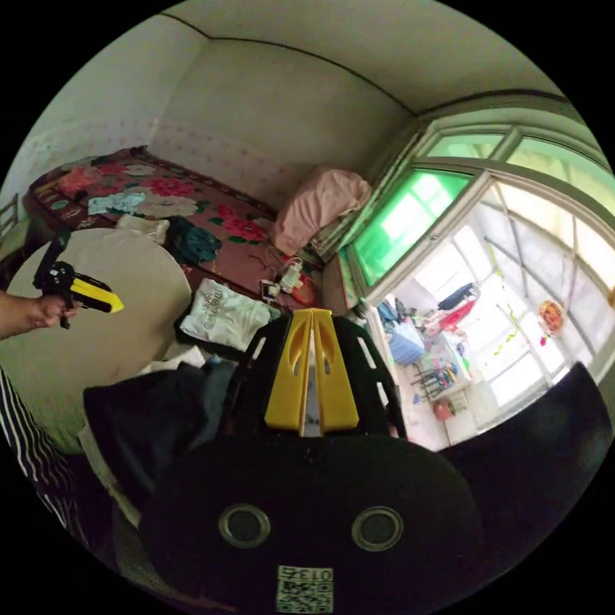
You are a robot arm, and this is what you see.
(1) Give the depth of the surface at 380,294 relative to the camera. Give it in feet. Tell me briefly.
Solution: Looks like 4.9 ft.
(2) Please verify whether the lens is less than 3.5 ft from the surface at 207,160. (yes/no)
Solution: No.
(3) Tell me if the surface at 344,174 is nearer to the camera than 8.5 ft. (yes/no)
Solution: Yes.
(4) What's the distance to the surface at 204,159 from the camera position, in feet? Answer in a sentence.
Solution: The surface at 204,159 sits about 7.2 ft away.
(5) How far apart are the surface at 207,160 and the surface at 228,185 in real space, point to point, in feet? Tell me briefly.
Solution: roughly 2.0 ft
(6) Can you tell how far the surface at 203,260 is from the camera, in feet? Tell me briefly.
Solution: Around 3.9 ft.
